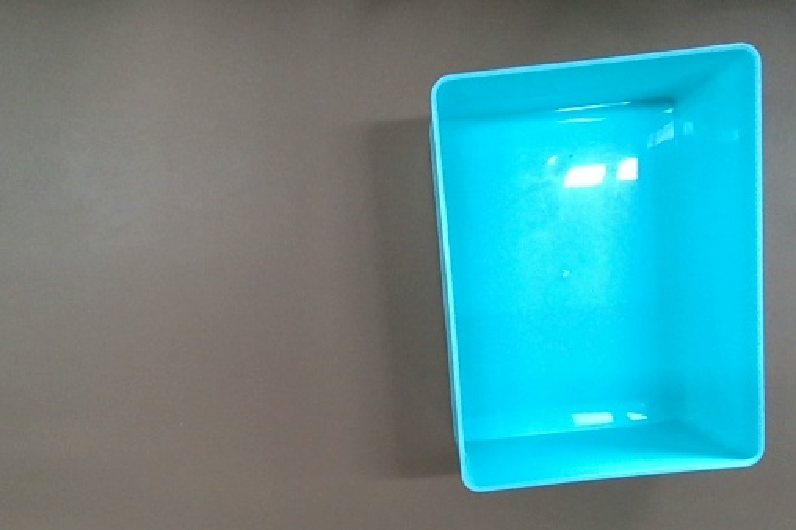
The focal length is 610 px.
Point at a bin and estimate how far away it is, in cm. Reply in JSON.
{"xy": [599, 262], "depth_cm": 55.9}
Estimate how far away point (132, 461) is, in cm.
59.1
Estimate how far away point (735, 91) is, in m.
0.46
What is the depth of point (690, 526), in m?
0.59
